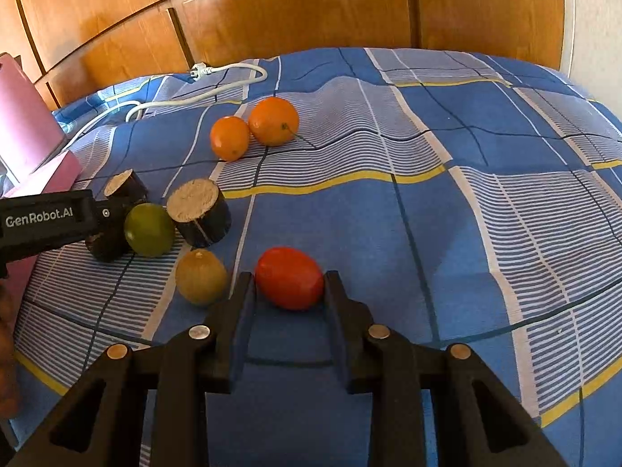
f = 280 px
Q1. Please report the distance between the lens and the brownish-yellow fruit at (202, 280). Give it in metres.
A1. I'd estimate 0.120 metres.

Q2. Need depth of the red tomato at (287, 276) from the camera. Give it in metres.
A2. Roughly 0.111 metres from the viewpoint.

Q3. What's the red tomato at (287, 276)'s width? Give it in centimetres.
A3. Looks like 3.2 centimetres.

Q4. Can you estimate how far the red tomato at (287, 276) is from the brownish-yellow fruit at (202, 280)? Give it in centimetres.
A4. Close to 4.0 centimetres.

